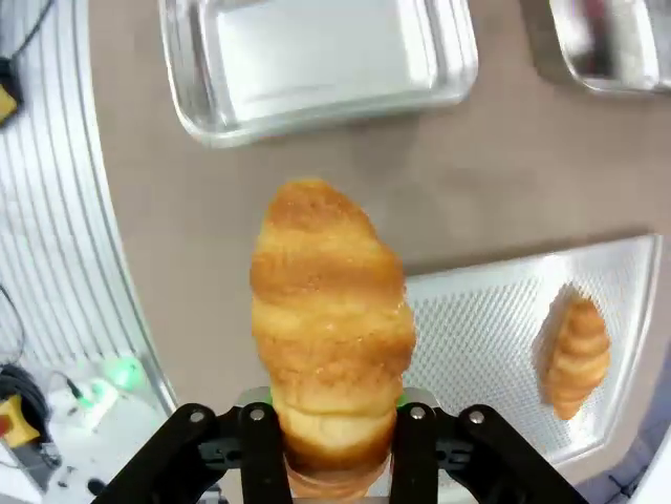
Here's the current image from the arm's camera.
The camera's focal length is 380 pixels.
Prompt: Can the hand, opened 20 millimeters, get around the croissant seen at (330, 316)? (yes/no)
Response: no

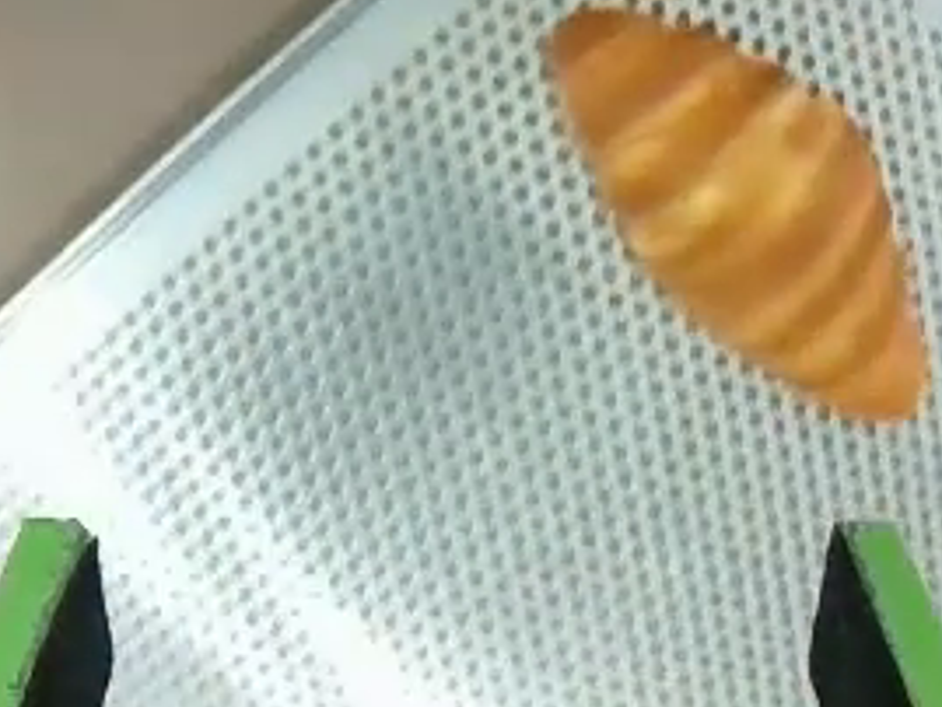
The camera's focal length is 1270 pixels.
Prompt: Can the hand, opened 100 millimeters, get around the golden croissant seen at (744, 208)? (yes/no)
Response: yes

